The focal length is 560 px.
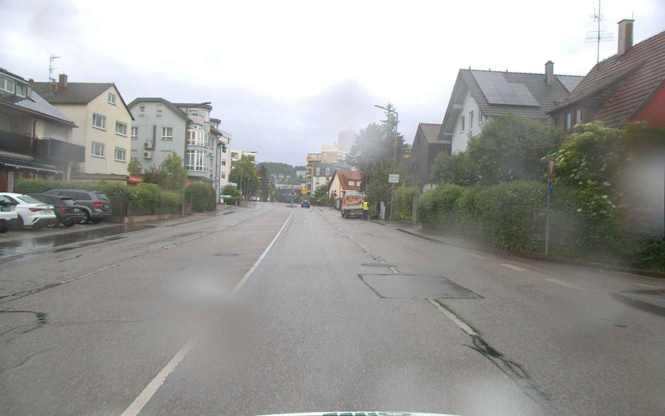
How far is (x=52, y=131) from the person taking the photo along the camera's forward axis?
1701 inches

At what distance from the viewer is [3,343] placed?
602 cm

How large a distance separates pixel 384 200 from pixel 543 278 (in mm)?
37925

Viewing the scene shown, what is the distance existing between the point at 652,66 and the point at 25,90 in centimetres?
4113

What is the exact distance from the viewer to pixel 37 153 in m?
40.5

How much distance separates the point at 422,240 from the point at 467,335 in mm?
16462

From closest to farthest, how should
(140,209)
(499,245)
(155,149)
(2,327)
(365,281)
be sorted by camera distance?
1. (2,327)
2. (365,281)
3. (499,245)
4. (140,209)
5. (155,149)

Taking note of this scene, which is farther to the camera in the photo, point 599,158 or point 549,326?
point 599,158

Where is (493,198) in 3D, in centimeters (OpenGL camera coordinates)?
(582, 20, -2090)

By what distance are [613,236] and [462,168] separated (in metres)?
12.7

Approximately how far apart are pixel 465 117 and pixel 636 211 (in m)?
26.2

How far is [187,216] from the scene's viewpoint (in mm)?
42958

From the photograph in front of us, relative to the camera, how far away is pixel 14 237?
63.5 feet

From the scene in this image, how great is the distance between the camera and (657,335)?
6.77m

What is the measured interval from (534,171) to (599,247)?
482cm

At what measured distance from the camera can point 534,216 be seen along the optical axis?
19.4 m

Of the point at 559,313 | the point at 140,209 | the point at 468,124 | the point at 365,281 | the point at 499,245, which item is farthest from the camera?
the point at 468,124

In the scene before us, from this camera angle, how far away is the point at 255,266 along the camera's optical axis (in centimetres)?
1327

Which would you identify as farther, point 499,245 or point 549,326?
point 499,245

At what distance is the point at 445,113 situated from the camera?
45.0m

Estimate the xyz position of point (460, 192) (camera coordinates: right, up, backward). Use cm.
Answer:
(587, 55, -2669)

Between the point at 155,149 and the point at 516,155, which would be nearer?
the point at 516,155

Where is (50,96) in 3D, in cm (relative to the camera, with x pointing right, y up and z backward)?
(-2849, 1023, -5545)
